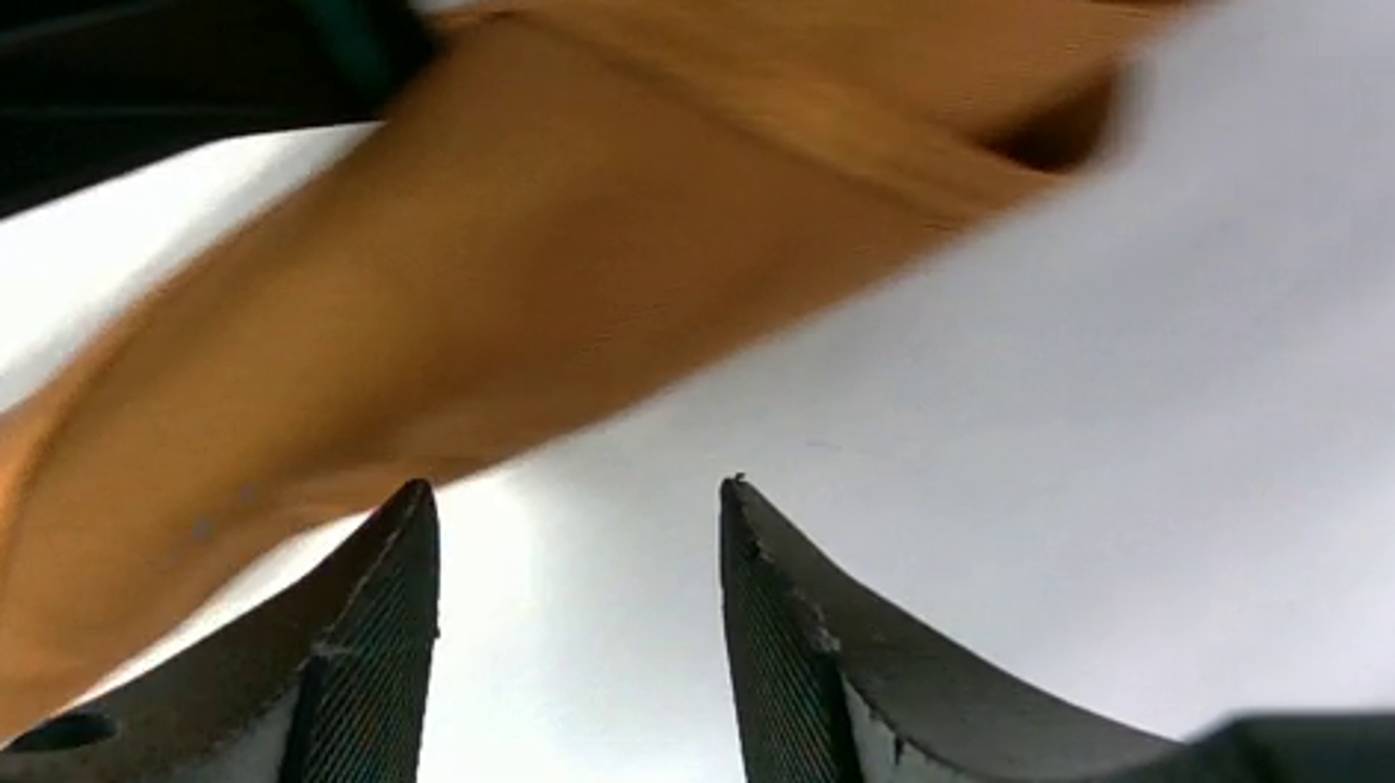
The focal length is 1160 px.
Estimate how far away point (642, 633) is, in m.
0.186
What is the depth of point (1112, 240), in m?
0.158
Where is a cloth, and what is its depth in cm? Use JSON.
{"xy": [840, 48], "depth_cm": 12.0}
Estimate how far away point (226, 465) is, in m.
0.144
